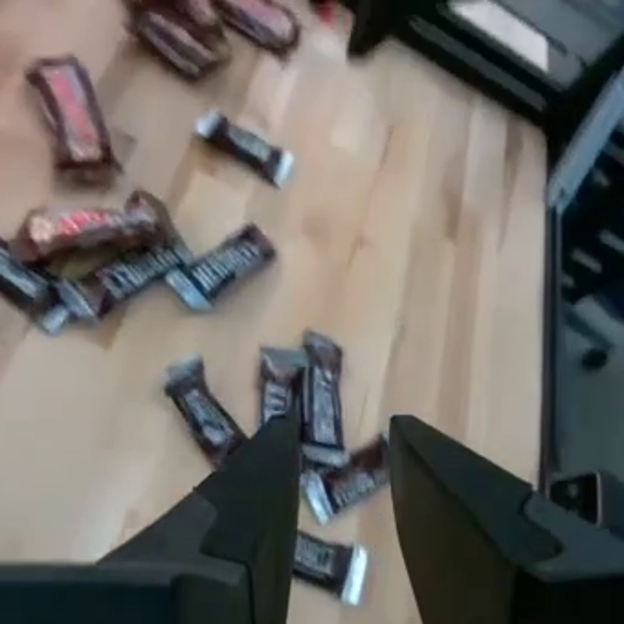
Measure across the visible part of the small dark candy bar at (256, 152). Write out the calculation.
True size ≈ 7.7 cm
Endpoints: (201, 118), (290, 174)
Size in pixels = √((290 - 201)² + (174 - 118)²) = 105 px
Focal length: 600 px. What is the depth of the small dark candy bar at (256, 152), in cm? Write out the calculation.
Depth = focal length · true size / size in pixels = 600 · 7.7 / 105 = 44.0 cm
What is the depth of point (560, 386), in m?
0.49
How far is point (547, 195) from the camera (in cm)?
59.6
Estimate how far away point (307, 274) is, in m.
0.43
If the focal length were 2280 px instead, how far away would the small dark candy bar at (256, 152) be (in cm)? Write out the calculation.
Depth = focal length · true size / size in pixels = 2280 · 7.7 / 105 = 167.2 cm
